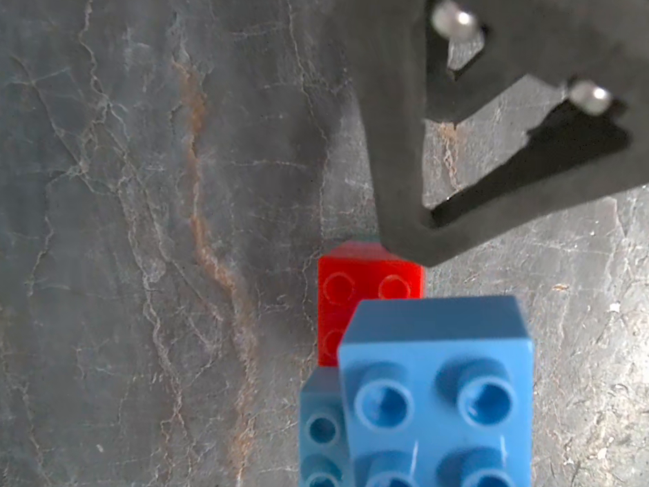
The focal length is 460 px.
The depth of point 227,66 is twenty centimetres.
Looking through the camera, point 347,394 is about eight centimetres away.
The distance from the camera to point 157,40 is twenty-one centimetres.
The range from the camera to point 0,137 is twenty-three centimetres.
